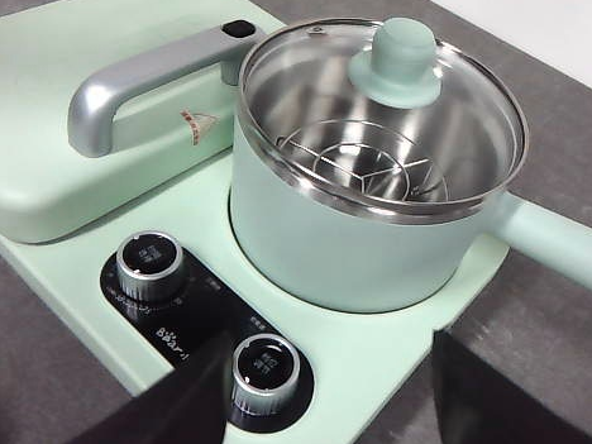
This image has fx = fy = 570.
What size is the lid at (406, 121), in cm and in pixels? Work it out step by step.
Physical size: about 14.7 cm
Edge pixels: (240, 121), (524, 121)
Size in the image = 524 - 240 = 284 px
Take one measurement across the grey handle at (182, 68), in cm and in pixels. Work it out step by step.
Physical size: about 13.1 cm
Edge pixels: (67, 131), (257, 28)
Size in the image = sqrt((257 - 67)^2 + (131 - 28)^2) = 216 px
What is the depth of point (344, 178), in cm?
35.6
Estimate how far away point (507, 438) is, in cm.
8.0
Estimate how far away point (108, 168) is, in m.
0.314
